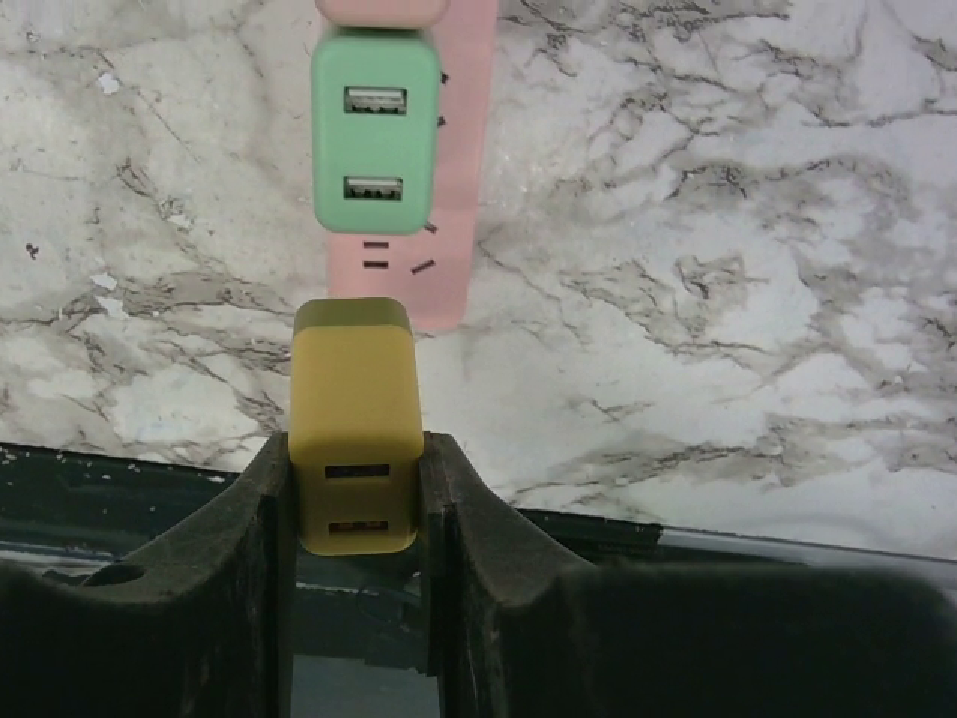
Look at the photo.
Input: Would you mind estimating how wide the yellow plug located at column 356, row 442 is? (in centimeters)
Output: 2.5
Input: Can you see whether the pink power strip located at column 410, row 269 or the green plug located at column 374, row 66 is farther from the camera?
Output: pink power strip
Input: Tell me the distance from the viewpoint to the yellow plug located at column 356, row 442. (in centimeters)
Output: 12.3
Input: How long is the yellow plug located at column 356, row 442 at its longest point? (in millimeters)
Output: 55
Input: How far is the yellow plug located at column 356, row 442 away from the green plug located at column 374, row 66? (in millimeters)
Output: 72
